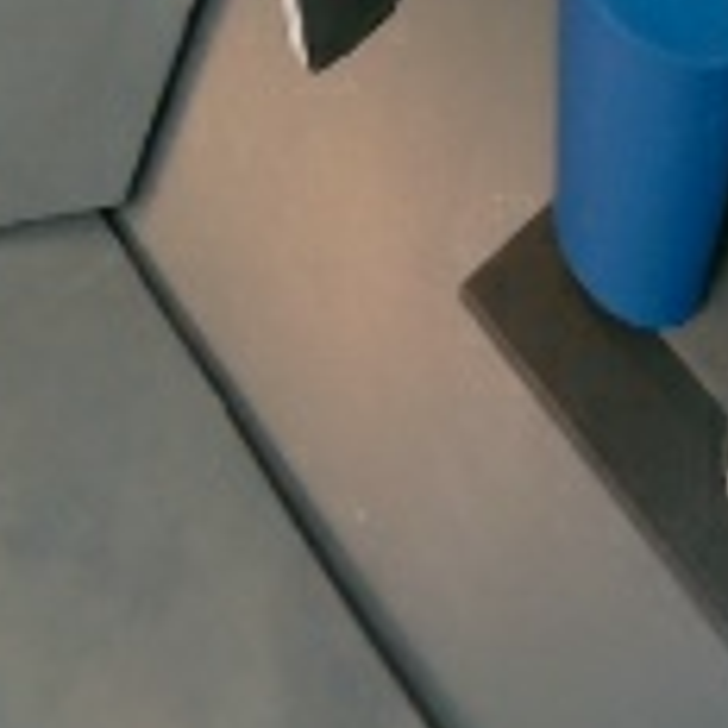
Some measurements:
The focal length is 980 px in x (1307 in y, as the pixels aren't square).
What is the depth value of the spot at 153,291? Tell me briefly. -> Estimated at 464 mm.
From where the camera stands, is the spot at 574,624 or the spot at 203,360 closer? Tell me briefly. -> The closer one is the spot at 574,624.
Work out which of the spot at 122,398 and the spot at 379,266 is closer to the camera. Tell me briefly. -> The spot at 379,266 is in front.
Quick one: depth of the spot at 442,128? Tell me briefly. -> 357 mm from the camera.
What's the z-distance of the spot at 436,191 from the camera? Tell me briefly. -> 361 mm or so.
Quick check: how far is the spot at 153,291 from the spot at 379,266? Tell me briefly. -> My estimate is 131 mm.
